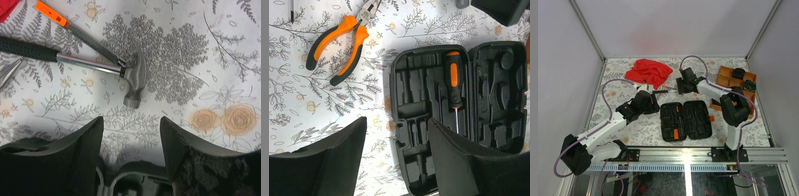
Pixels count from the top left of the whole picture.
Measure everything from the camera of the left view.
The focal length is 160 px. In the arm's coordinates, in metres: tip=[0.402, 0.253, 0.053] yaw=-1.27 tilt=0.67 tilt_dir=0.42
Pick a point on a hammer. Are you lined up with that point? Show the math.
Hammer: pixel (97, 65)
Going straight down, the gripper lands at: (134, 110)
Error right in the picture ≈ -0.042 m
Error up in the picture ≈ 0.051 m
Picture right, in the arm's axes = (cos(yaw), sin(yaw)) = (cos(-1.27), sin(-1.27)) = (0.296, -0.955)
Picture up, in the arm's axes = (-sin(yaw), cos(yaw)) = (0.955, 0.296)
Move = error right × picture right + error up × picture up = -0.042 × (0.296, -0.955) + 0.051 × (0.955, 0.296) = (0.036, 0.055) m
New position = tip + move = (0.402, 0.253) + (0.036, 0.055) = (0.438, 0.308) m
Distance to move = √(0.036² + 0.055²) = 0.066 m
Lined up (within 0.02 m)? 0.066 ≥ 0.02, so no
